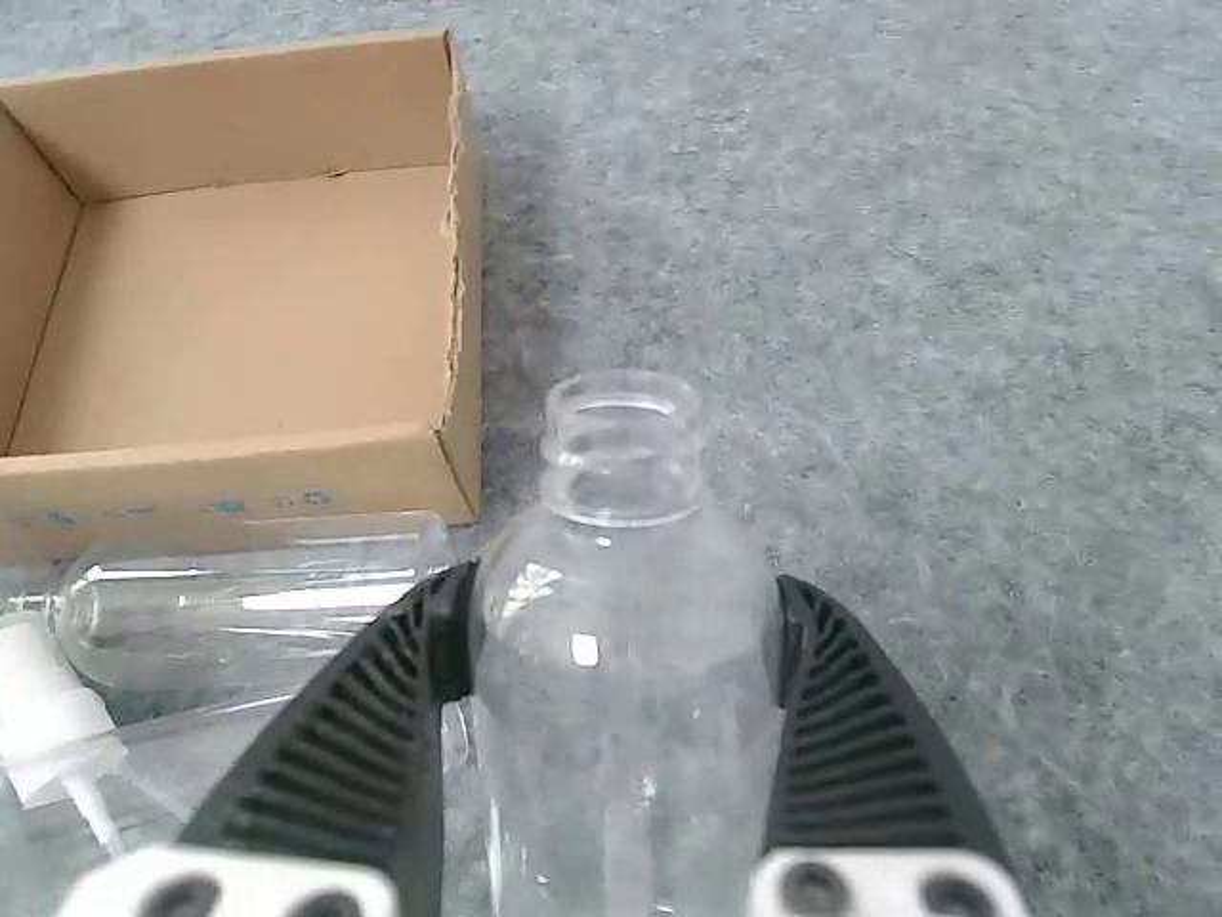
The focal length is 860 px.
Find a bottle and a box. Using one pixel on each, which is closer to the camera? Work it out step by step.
Bottle: at (625, 650), depth ≈ 11.5 cm
Box: at (239, 230), depth ≈ 33.4 cm
Depths: 11.5 < 33.4
Closer to the camera: bottle
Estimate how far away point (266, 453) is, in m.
0.21
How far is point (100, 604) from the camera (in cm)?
23.9
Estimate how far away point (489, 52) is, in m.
0.39
